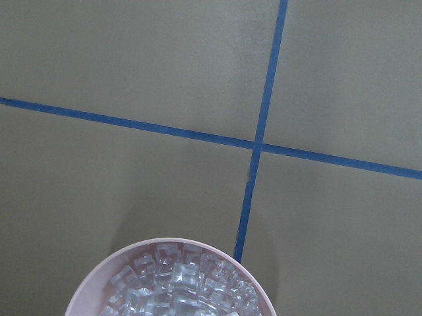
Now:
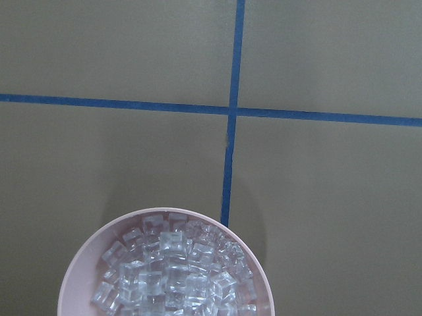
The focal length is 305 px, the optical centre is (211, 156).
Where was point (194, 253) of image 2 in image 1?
[205, 289]
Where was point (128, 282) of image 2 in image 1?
[134, 310]
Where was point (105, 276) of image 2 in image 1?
[111, 300]
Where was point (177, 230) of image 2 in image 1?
[191, 263]
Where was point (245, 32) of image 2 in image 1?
[278, 71]
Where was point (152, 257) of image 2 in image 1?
[163, 288]
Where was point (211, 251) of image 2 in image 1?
[222, 288]
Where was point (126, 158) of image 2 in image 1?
[146, 181]
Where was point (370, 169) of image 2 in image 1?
[392, 221]
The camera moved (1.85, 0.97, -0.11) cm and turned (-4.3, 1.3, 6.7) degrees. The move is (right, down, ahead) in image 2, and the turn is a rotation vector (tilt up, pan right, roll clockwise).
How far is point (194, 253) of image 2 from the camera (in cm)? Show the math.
Match in image 1: (205, 289)
Lens distortion: small
Corrected for the turn = (205, 289) rotated by (4.3, -1.3, -6.7) degrees = (212, 263)
Disparity in x = 212 − 194 = 18 px
Pixels from centre = 212 − 211 = 1 px
Depth = (focal length × move right − pixels from centre × move ahead) / disparity = (305 × 1.85 − 1 × (-0.11)) / 18 = (564.25 − (-0.11)) / 18 = 564.36 / 18 = 31.4 cm
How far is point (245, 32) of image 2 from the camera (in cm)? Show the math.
Match in image 1: (278, 71)
Lens distortion: small
Corrected for the turn = (278, 71) rotated by (4.3, -1.3, -6.7) degrees = (260, 39)
Disparity in x = 260 − 245 = 15 px
Pixels from centre = 260 − 211 = 49 px
Depth = (focal length × move right − pixels from centre × move ahead) / disparity = (305 × 1.85 − 49 × (-0.11)) / 15 = (564.25 − (-5.39)) / 15 = 569.64 / 15 = 38.0 cm
